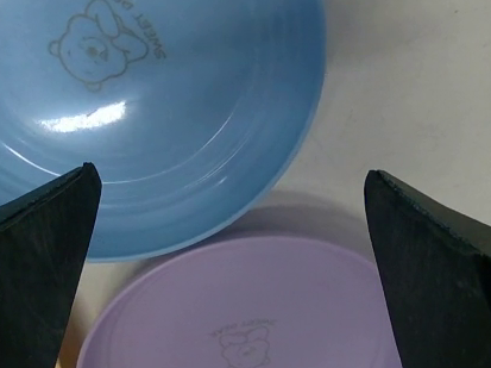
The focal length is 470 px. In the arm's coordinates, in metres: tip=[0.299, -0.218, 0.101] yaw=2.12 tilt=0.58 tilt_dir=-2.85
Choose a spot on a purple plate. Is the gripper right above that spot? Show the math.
Purple plate: pixel (252, 320)
Where the gripper would land: (210, 103)
Offset right in the picture ≈ 0.023 m
Offset up in the picture ≈ -0.140 m
Picture right, in the arm's axes = (cos(yaw), sin(yaw)) = (cos(2.12), sin(2.12)) = (-0.522, 0.853)
Picture up, in the arm's axes = (-sin(yaw), cos(yaw)) = (-0.853, -0.522)
Move = offset right * picture right + offset up * picture up = 0.023 * (-0.522, 0.853) + (-0.140) * (-0.853, -0.522) = (0.107, 0.093) m
New position = tip + move = (0.299, -0.218) + (0.107, 0.093) = (0.406, -0.125) m
Length of the move = sqrt(0.107^2 + 0.093^2) = 0.142 m
Lined up (within 0.02 m)? 0.142 >= 0.02, so no
